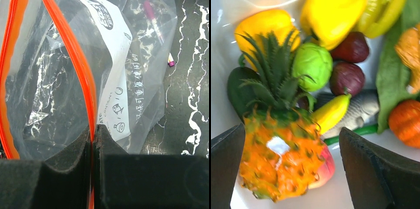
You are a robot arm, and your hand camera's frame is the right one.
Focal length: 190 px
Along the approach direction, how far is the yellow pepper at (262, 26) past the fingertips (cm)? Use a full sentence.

Counting only the direction the gripper points, the yellow pepper at (262, 26) is ahead of the jaw tips by 14.2 centimeters.

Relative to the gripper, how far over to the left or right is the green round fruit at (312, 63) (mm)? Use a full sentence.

Seen from the wrist camera, the green round fruit at (312, 63) is offset from the fingertips by 27 millimeters right.

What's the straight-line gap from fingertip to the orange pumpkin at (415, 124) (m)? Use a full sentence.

The gap between the jaw tips and the orange pumpkin at (415, 124) is about 0.216 meters.

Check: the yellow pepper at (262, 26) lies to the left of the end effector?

Yes

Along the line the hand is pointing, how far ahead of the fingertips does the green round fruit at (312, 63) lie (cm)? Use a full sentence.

The approach depth from the fingertips to the green round fruit at (312, 63) is about 12.2 centimeters.

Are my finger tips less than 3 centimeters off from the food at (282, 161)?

No

